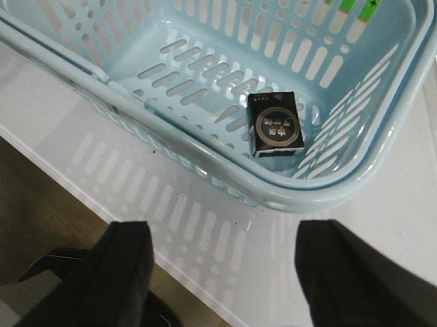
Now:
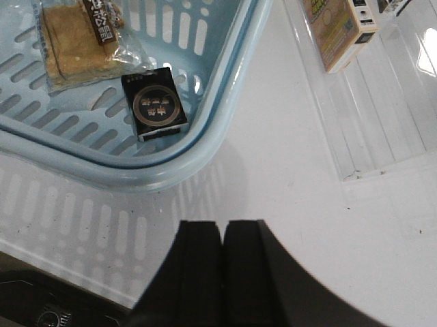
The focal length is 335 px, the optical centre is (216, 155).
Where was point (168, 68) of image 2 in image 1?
[292, 94]
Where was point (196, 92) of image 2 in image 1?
[313, 122]
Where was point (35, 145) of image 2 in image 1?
[210, 151]
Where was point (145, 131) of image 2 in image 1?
[263, 148]
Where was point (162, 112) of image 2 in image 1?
[282, 134]
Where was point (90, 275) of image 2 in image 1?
[188, 274]
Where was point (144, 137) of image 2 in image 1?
[260, 153]
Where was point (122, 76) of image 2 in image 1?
[249, 95]
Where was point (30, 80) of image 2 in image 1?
[167, 87]
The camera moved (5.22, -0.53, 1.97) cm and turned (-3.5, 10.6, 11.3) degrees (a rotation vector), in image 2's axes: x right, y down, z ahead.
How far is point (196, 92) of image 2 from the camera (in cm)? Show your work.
Same point in image 1: (313, 122)
Lens distortion: small
Without the rotation = (313, 122) rotated by (3.5, -10.6, -11.3) degrees = (239, 91)
Shift in x = 239 - 196 = 43 px
Pixels from centre = 239 - 216 = 23 px
Depth = (focal length * move right - pixels from centre * move ahead) / shift = (335 * 5.22 - 23 * 1.97) / 43 = (1748.7 - 45.31) / 43 = 1703.39 / 43 = 39.6 cm
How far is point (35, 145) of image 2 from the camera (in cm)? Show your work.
Same point in image 1: (210, 151)
Lens distortion: small
Without the rotation = (210, 151) rotated by (3.5, -10.6, -11.3) degrees = (145, 138)
Shift in x = 145 - 35 = 110 px
Pixels from centre = 145 - 216 = -71 px
Depth = (focal length * move right - pixels from centre * move ahead) / shift = (335 * 5.22 - (-71) * 1.97) / 110 = (1748.7 - (-139.87)) / 110 = 1888.57 / 110 = 17.2 cm
